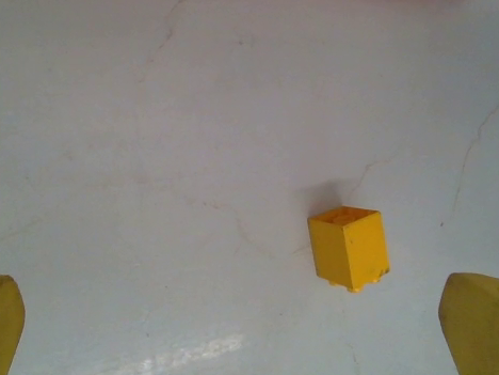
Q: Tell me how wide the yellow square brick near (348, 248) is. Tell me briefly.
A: I'd put it at 45 mm.
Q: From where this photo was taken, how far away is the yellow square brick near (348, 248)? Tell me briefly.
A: I'd estimate 241 mm.
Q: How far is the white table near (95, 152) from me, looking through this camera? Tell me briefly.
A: I'd estimate 204 mm.
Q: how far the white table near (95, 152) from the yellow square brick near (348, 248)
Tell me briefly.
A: About 150 mm, straight-line.
